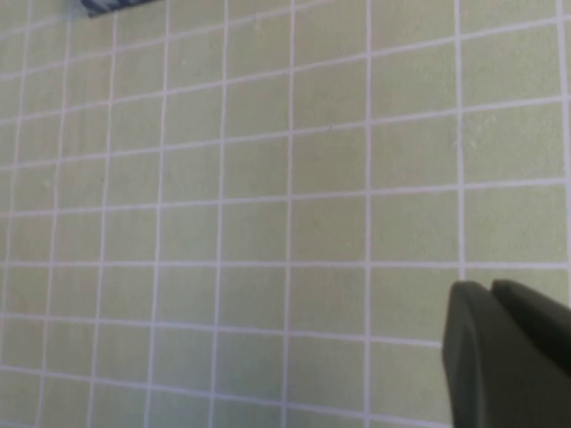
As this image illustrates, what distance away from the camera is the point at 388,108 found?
0.302 meters

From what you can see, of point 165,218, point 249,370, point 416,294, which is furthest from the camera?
point 165,218

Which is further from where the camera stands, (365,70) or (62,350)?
(62,350)

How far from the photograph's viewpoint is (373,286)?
293 mm

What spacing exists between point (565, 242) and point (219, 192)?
195 millimetres

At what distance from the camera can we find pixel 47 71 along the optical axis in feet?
1.387

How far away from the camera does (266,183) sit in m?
0.328

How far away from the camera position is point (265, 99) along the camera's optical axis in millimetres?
336

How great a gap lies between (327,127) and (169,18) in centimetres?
15.0

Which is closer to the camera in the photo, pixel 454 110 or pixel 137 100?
pixel 454 110

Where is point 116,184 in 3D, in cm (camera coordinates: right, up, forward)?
(-11.3, 2.5, 37.8)

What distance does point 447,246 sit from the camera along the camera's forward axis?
0.914ft

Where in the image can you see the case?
(113, 6)

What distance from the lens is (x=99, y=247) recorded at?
37.7 cm

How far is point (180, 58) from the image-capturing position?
369 millimetres

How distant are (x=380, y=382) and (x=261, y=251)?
10.0cm

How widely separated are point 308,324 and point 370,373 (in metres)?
0.043

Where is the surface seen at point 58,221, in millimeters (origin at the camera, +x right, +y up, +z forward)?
(-161, -1, 397)
